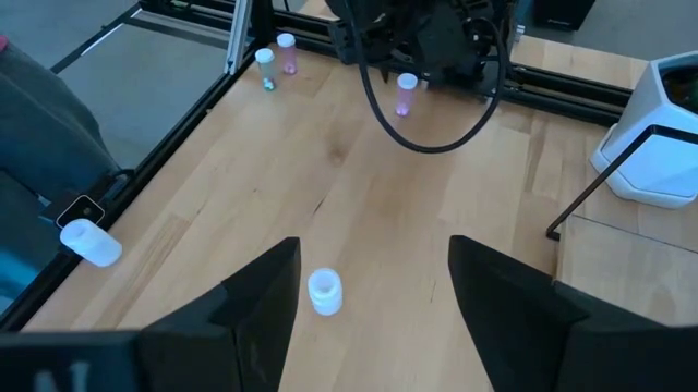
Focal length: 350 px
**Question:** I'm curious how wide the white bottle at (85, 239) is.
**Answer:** 0.035 m

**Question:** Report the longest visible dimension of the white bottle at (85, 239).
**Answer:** 0.067 m

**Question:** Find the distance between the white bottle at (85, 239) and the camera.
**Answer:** 0.374 m

